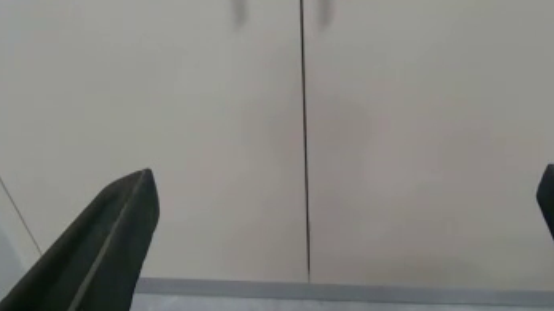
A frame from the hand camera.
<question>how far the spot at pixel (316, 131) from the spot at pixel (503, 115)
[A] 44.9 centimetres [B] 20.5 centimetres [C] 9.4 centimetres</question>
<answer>[B]</answer>
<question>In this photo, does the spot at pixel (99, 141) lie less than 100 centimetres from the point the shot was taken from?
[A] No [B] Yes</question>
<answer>[B]</answer>
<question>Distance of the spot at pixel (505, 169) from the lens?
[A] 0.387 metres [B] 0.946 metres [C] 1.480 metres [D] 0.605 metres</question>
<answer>[D]</answer>
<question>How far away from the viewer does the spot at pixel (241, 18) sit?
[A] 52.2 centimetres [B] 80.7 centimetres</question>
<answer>[A]</answer>
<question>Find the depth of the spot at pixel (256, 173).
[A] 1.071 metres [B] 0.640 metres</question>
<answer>[B]</answer>
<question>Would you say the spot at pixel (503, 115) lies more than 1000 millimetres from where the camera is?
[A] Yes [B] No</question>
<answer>[B]</answer>
